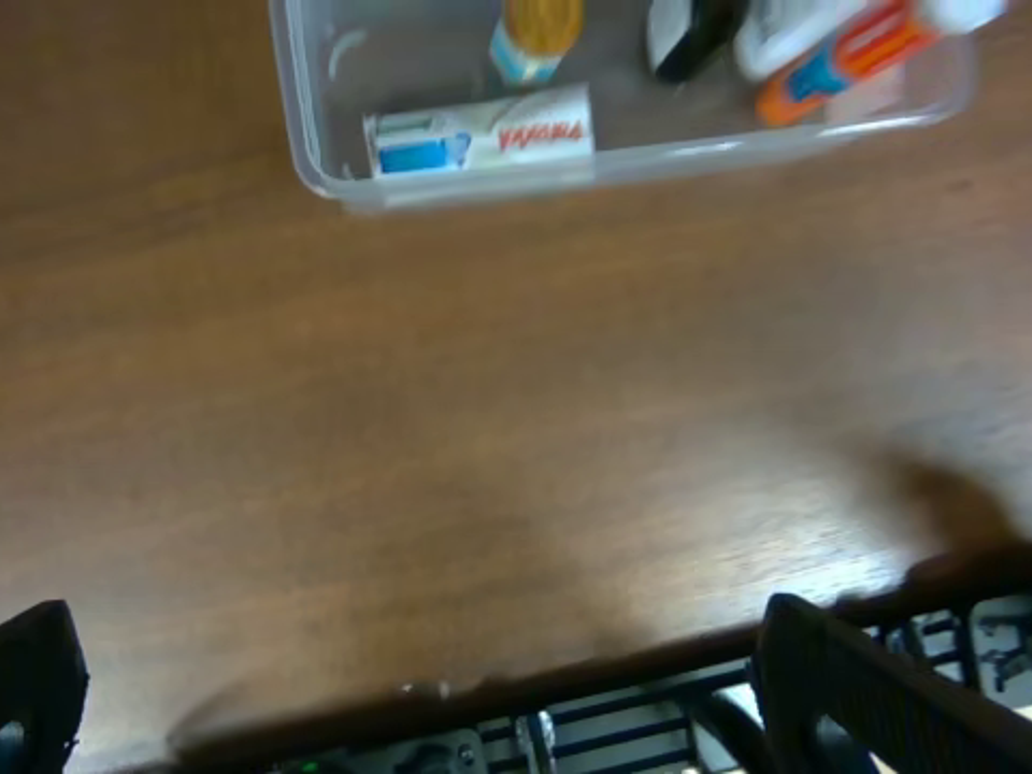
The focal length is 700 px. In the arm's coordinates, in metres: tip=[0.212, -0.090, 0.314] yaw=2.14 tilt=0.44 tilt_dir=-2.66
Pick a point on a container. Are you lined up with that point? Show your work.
Container: pixel (383, 56)
Spot straight below the gripper: (401, 435)
Offset right in the picture: about -0.011 m
Offset up in the picture: about 0.223 m
Picture right, in the arm's axes = (cos(yaw), sin(yaw)) = (cos(2.14), sin(2.14)) = (-0.539, 0.842)
Picture up, in the arm's axes = (-sin(yaw), cos(yaw)) = (-0.842, -0.539)
Move = offset right * picture right + offset up * picture up = -0.011 * (-0.539, 0.842) + 0.223 * (-0.842, -0.539) = (-0.182, -0.129) m
Target = tip + move = (0.212, -0.090) + (-0.182, -0.129) = (0.030, -0.219) m
Distance to move = sqrt((-0.182)^2 + (-0.129)^2) = 0.223 m
Lined up (within 0.02 m)? 0.223 >= 0.02, so no
